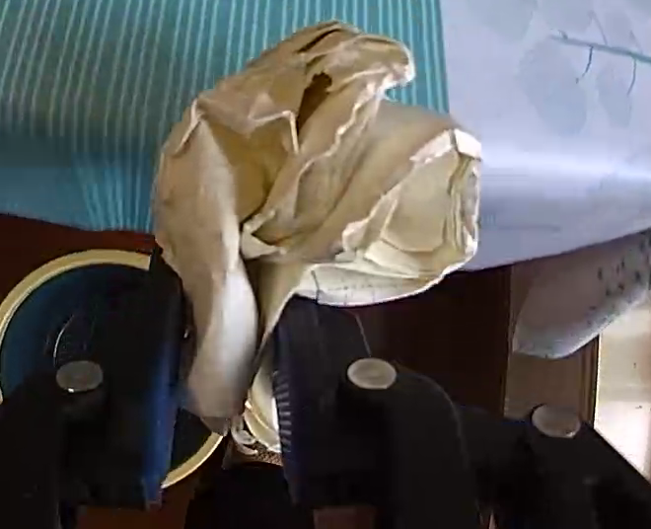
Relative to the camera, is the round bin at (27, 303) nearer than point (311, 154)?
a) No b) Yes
a) No

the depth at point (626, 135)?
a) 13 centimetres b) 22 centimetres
b) 22 centimetres

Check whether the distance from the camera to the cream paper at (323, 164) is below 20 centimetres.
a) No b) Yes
b) Yes

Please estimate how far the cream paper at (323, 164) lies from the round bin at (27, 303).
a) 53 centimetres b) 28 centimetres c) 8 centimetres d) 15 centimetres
a) 53 centimetres

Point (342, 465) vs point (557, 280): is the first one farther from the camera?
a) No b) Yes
a) No

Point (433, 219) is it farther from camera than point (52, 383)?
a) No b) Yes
b) Yes

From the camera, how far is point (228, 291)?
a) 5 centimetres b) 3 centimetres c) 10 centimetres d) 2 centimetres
c) 10 centimetres

